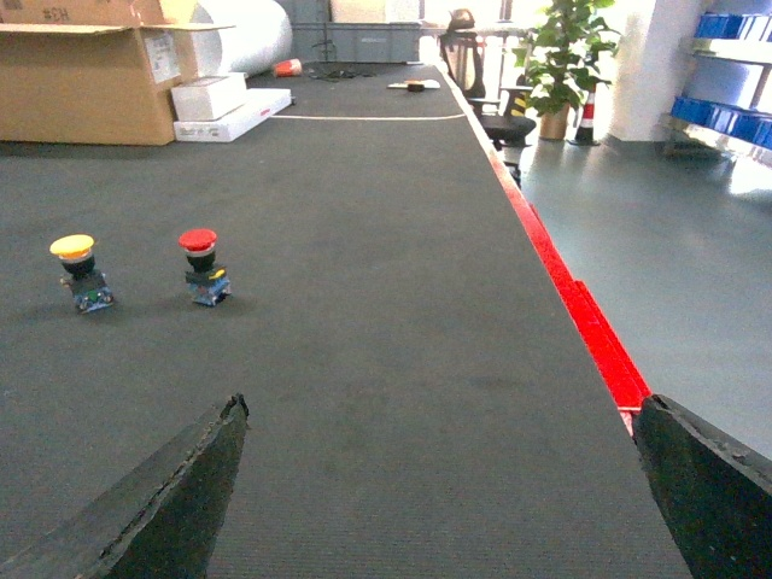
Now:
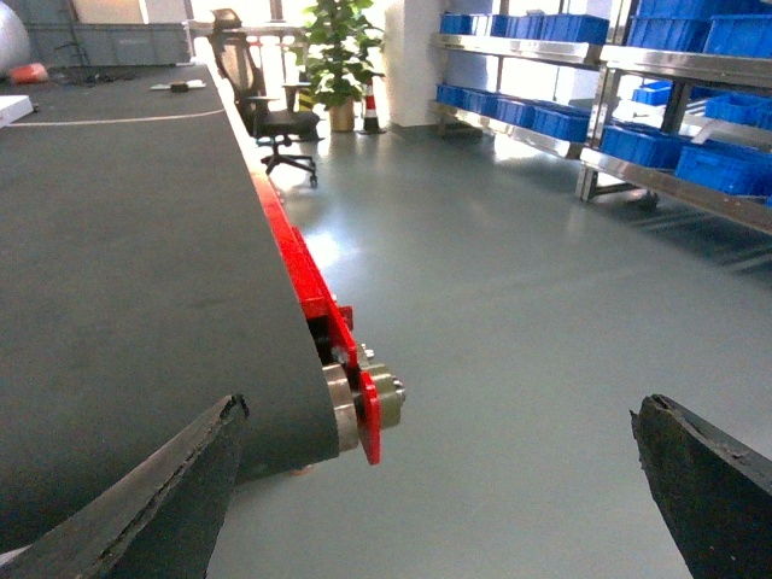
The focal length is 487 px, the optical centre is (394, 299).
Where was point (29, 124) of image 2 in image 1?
[288, 117]
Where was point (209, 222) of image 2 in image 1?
[473, 256]
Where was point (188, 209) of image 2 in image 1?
[447, 234]
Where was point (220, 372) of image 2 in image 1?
[533, 512]
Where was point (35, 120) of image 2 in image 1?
[293, 112]
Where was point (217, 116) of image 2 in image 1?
[458, 121]
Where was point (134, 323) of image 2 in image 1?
[411, 394]
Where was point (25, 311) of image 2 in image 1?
[294, 345]
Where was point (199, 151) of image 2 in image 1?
[447, 161]
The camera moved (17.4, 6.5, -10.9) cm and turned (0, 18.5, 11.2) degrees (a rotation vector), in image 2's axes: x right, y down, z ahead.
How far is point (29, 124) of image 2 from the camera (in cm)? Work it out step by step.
In image 1: (288, 117)
Lens distortion: small
With the camera's turn undone = (288, 117) rotated by (0, -18.5, -11.2) degrees = (64, 134)
Parallax in x = 64 - 29 = 35 px
Pixels from centre = 64 - 394 = -330 px
Depth = (focal length · move right - pixels from centre · move ahead) / parallax = (487 · 17.4 - (-330) · (-10.9)) / 35 = (8473.8 - 3597) / 35 = 4876.8 / 35 = 139.3 cm
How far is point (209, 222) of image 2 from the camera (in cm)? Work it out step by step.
In image 1: (473, 256)
Lens distortion: small
With the camera's turn undone = (473, 256) rotated by (0, -18.5, -11.2) degrees = (305, 257)
Parallax in x = 305 - 209 = 96 px
Pixels from centre = 305 - 394 = -89 px
Depth = (focal length · move right - pixels from centre · move ahead) / parallax = (487 · 17.4 - (-89) · (-10.9)) / 96 = (8473.8 - 970.1) / 96 = 7503.7 / 96 = 78.2 cm
